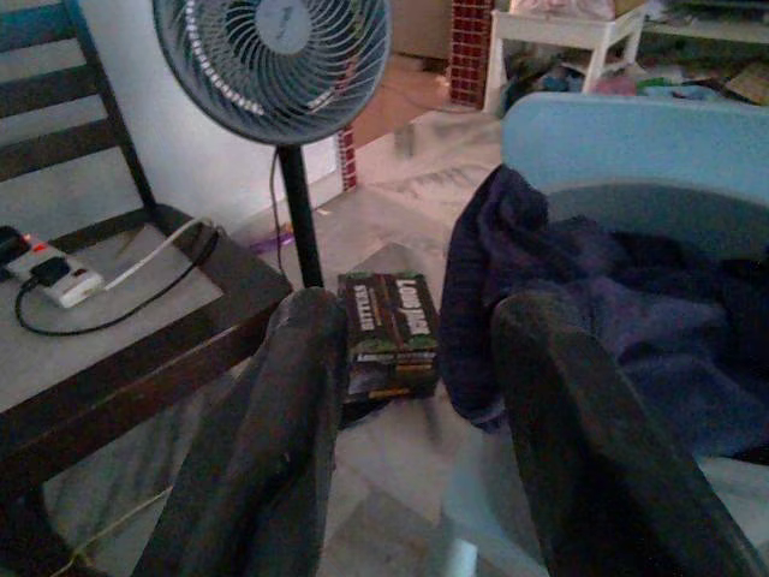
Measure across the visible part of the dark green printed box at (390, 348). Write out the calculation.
Real size ≈ 27.7 cm
Endpoints: (384, 274), (394, 397)
Apparent size = sqrt((394 - 384)^2 + (397 - 274)^2) = 123 px
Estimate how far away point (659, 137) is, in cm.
51.6
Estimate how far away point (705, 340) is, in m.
0.340
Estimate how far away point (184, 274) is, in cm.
69.8
